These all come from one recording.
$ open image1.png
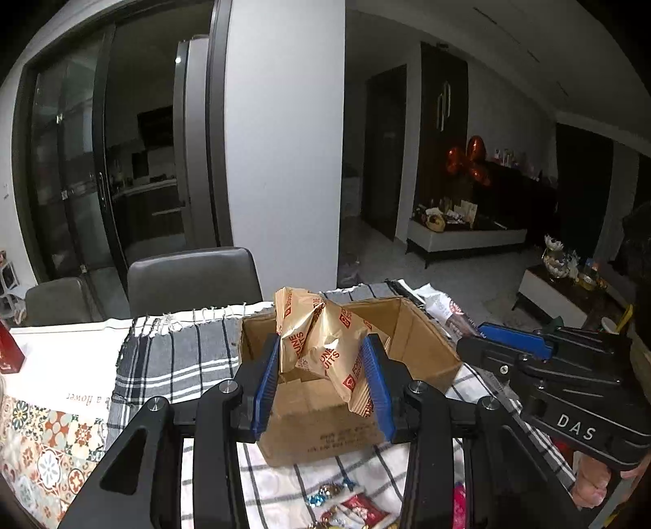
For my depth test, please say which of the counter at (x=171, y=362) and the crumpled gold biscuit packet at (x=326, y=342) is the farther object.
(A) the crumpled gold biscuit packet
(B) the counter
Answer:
(B)
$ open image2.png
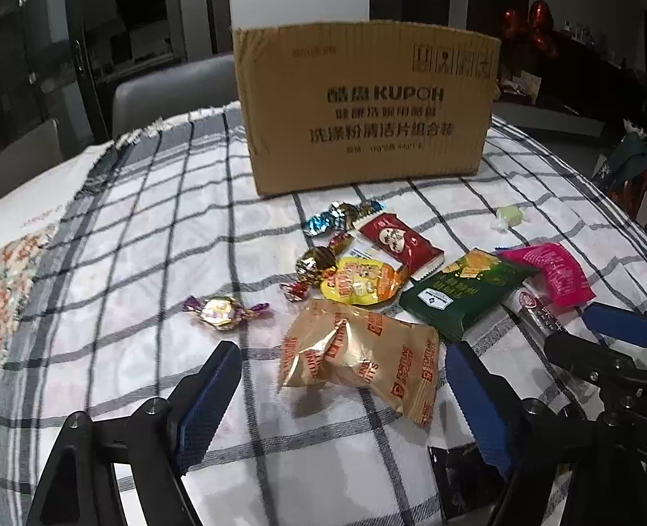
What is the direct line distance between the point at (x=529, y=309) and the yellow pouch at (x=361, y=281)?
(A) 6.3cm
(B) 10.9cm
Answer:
(B)
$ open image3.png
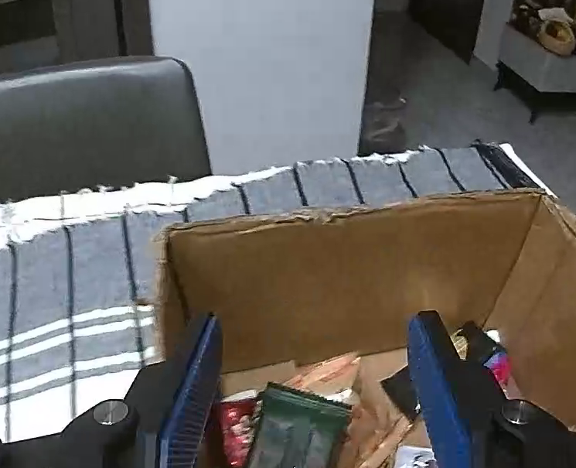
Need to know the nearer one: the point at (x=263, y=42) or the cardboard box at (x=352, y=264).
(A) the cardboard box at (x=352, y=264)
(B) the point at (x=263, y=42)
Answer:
(A)
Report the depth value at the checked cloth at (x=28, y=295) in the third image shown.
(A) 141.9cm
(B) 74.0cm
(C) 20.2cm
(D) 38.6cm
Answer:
(D)
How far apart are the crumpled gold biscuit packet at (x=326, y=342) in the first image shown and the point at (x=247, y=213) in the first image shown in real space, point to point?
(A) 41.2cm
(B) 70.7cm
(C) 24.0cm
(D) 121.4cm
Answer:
(D)
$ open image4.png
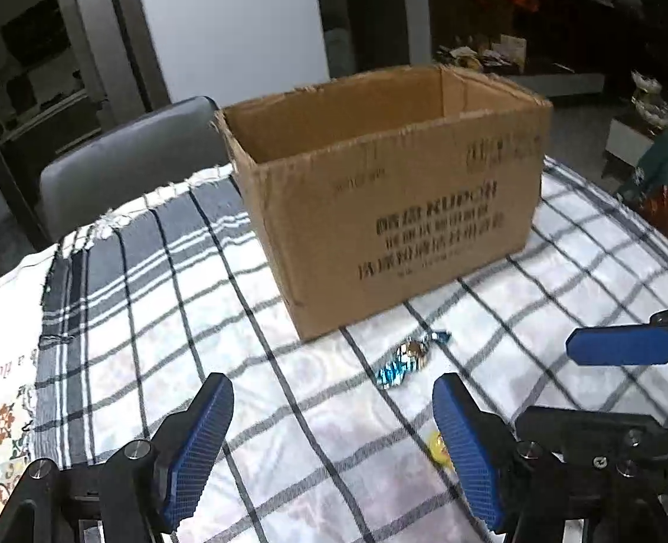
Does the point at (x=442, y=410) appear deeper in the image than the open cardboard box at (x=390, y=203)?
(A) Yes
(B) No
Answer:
(B)
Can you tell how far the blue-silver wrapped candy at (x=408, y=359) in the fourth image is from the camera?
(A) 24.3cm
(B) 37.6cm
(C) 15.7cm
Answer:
(A)
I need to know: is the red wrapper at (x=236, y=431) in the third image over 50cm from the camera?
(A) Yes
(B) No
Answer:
(B)
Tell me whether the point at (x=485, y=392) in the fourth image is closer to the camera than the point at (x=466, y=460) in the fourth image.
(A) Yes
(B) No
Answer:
(B)
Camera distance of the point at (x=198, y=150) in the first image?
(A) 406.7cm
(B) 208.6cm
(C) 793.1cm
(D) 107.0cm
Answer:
(D)
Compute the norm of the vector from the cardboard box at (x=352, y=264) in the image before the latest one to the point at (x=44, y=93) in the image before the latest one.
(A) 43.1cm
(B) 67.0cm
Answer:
(A)
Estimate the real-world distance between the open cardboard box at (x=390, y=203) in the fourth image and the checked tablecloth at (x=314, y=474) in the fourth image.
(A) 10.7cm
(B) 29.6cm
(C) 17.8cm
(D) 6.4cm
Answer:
(C)
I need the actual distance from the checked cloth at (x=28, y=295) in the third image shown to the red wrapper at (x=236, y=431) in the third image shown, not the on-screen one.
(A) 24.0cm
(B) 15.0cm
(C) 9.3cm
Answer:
(A)
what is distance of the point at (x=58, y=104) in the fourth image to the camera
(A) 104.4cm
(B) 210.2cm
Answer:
(B)
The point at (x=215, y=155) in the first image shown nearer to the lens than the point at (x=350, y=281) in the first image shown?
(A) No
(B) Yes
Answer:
(B)
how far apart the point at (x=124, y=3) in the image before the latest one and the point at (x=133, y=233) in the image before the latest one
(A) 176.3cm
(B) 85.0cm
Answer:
(B)
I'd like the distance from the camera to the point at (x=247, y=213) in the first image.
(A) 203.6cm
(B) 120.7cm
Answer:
(B)
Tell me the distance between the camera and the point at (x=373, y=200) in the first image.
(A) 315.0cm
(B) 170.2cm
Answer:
(A)
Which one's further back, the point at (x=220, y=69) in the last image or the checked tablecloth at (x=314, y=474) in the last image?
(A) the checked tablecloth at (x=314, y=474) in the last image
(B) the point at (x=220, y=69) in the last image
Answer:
(B)
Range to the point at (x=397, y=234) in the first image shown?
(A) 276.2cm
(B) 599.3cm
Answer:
(A)
